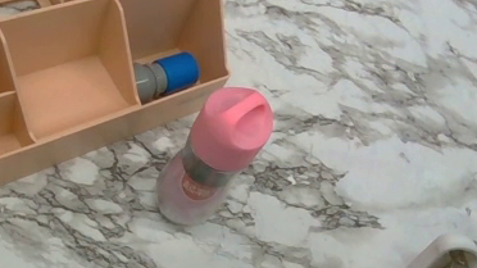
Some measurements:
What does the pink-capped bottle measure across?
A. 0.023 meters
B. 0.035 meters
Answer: B
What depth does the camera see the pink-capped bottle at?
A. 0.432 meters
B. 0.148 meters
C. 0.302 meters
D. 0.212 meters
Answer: C
